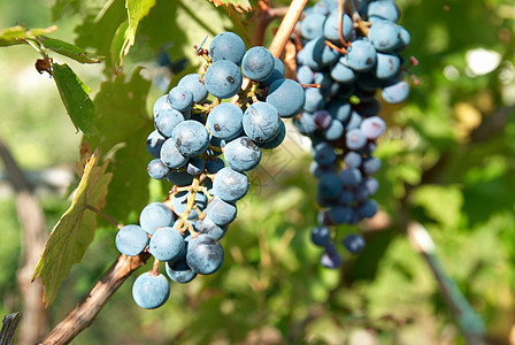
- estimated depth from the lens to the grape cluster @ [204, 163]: 26.7 centimeters
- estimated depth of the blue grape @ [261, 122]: 24.8 centimeters
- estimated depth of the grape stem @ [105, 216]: 27.8 centimeters
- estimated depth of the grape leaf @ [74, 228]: 28.5 centimeters
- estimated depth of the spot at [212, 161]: 27.3 centimeters
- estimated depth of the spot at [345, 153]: 36.3 centimeters
